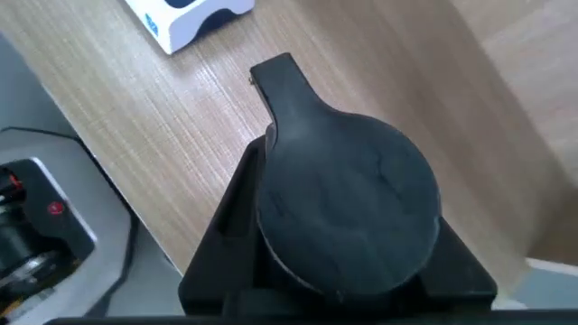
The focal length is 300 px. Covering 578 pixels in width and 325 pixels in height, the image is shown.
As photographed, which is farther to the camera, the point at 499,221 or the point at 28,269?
the point at 28,269

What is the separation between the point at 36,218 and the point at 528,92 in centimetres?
94.8

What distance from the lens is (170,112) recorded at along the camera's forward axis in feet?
0.930

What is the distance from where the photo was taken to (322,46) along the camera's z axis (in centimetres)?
33.9

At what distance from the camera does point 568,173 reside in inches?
15.81

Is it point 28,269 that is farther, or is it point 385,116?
point 28,269

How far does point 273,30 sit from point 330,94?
0.309 feet

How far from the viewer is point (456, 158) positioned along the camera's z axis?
14.42 inches

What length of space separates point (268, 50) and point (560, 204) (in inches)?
17.05

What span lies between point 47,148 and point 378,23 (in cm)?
81.0

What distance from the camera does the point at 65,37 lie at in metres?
0.269

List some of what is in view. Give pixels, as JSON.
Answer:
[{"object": "can", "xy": [348, 208]}]

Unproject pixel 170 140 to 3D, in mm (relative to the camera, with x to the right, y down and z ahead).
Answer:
(-112, -18, 280)

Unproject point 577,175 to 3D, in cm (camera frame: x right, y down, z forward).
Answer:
(39.1, 2.3, 39.6)

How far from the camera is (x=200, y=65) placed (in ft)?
0.975

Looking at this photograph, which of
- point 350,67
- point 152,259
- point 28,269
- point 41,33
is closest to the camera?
point 41,33

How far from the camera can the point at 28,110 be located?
33.82 inches

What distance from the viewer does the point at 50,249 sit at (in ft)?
2.149
